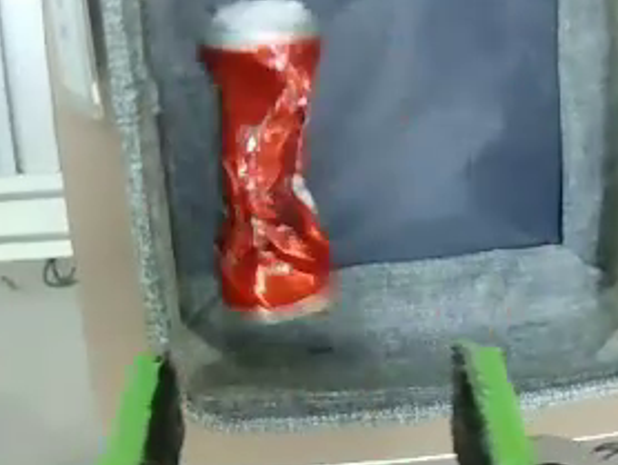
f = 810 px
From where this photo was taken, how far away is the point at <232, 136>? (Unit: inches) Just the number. 13.0
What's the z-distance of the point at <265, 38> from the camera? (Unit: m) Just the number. 0.313
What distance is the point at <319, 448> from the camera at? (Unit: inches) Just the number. 16.9
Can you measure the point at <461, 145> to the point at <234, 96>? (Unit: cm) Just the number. 11.5
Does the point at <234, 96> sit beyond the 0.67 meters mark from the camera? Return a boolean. False
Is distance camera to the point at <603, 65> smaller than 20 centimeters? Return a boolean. False
